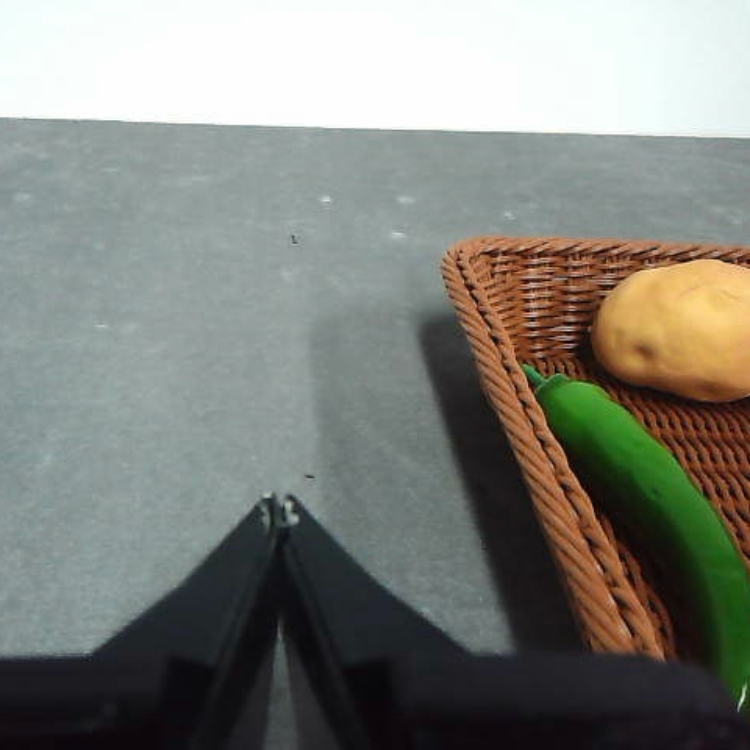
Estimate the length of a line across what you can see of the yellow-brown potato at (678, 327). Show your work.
Actual span ≈ 5.9 cm
Edge pixels: (678, 264), (678, 394)
Span in pixels = 394 − 264 = 130 px
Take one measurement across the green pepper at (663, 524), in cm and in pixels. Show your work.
Actual span ≈ 2.7 cm
Edge pixels: (636, 542), (704, 497)
Span in pixels = √((704 − 636)² + (542 − 497)²) = 82 px
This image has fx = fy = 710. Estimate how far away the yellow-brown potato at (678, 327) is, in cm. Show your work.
Distance from the camera = focal length × actual span / span in pixels = 710 × 5.9 / 130 = 32.2 cm
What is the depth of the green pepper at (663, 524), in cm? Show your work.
Distance from the camera = focal length × actual span / span in pixels = 710 × 2.7 / 82 = 23.4 cm
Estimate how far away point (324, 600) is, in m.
0.09
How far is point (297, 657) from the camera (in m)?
0.10
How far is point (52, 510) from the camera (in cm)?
28.4
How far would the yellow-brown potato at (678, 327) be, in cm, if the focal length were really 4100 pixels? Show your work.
Distance from the camera = focal length × actual span / span in pixels = 4100 × 5.9 / 130 = 186.1 cm
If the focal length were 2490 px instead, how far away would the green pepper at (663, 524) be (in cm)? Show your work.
Distance from the camera = focal length × actual span / span in pixels = 2490 × 2.7 / 82 = 82.0 cm
